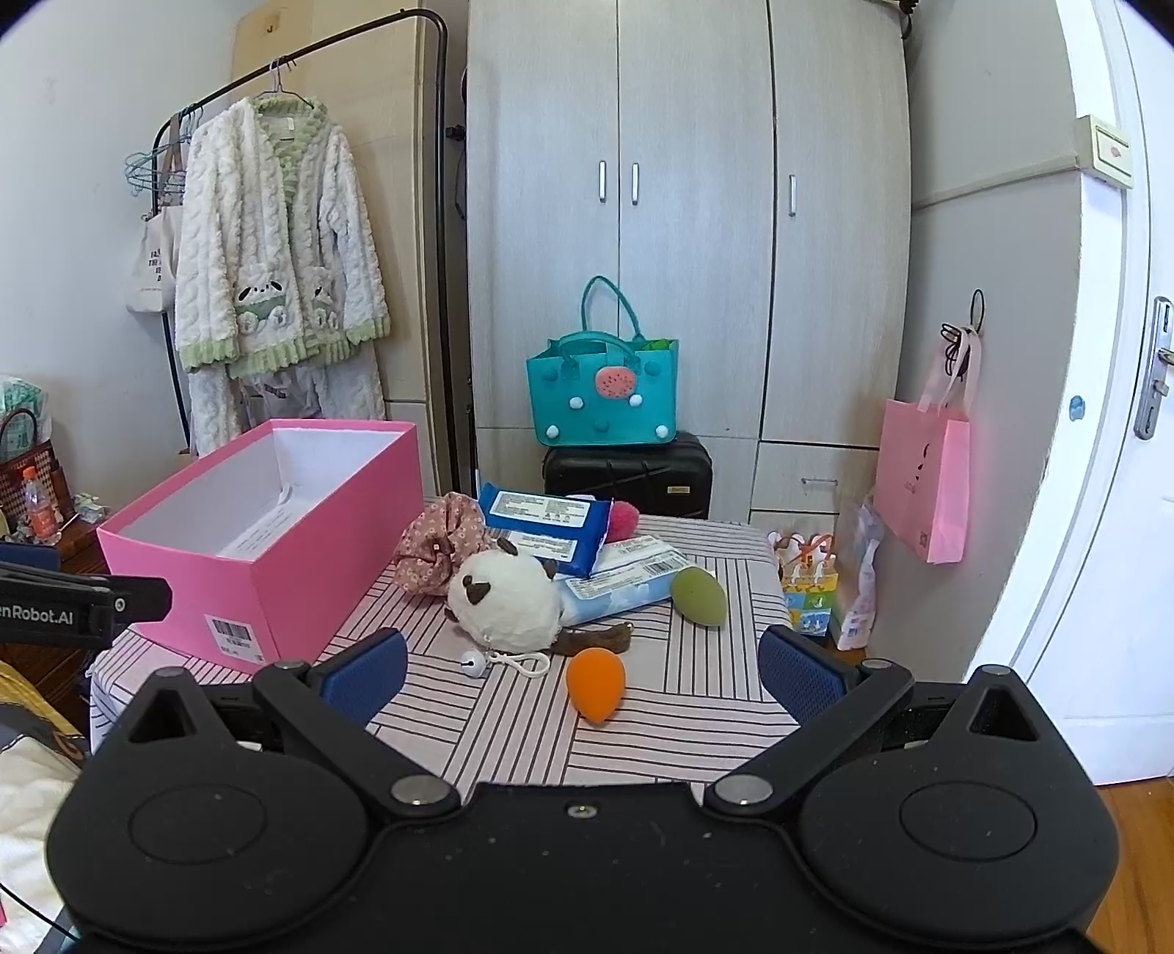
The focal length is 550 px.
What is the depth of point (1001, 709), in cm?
7.0
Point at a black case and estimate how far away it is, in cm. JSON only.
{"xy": [632, 474], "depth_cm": 110.9}
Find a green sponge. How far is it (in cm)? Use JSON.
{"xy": [699, 596], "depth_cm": 42.9}
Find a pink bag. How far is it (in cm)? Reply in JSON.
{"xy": [921, 489], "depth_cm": 88.1}
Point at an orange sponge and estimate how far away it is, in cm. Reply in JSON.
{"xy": [596, 683], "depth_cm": 33.9}
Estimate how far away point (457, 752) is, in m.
0.31
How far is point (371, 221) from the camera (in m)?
1.23
